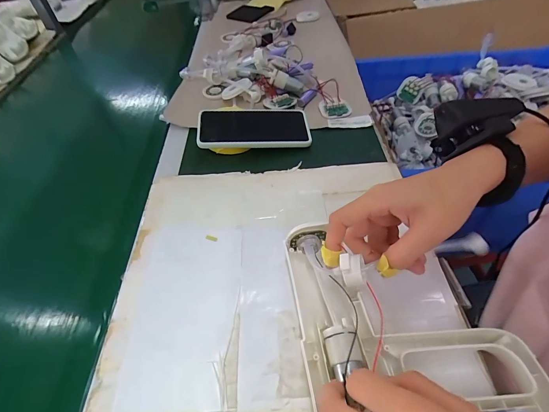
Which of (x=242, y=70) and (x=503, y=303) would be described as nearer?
(x=503, y=303)

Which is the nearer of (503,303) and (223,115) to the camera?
(503,303)

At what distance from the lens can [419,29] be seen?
852 mm

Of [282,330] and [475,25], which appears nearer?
[282,330]

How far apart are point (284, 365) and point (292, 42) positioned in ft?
2.302

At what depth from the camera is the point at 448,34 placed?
85.3 centimetres

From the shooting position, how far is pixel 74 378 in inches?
13.05

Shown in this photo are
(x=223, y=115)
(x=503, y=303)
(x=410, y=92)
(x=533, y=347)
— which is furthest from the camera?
(x=410, y=92)

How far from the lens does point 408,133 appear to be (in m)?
0.592

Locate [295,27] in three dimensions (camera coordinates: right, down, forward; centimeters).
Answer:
(5.0, -42.4, 74.3)

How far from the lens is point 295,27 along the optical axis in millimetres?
742

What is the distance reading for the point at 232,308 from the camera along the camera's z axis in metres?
0.314

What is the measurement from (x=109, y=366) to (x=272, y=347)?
0.486 ft

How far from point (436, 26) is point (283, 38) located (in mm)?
451

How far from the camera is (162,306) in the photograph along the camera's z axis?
0.315 m

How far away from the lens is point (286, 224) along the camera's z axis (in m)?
0.379

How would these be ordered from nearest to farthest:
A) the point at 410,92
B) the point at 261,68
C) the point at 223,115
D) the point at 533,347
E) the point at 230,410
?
1. the point at 230,410
2. the point at 533,347
3. the point at 223,115
4. the point at 261,68
5. the point at 410,92

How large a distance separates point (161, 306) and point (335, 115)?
38.1 cm

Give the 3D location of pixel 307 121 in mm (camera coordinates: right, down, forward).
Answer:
(53, -135, 500)

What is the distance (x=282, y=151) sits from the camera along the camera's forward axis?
1.525ft

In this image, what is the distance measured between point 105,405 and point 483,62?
2.848ft

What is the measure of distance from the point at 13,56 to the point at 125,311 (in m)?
0.946

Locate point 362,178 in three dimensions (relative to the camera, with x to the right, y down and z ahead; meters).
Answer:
(0.119, -0.037, 0.418)
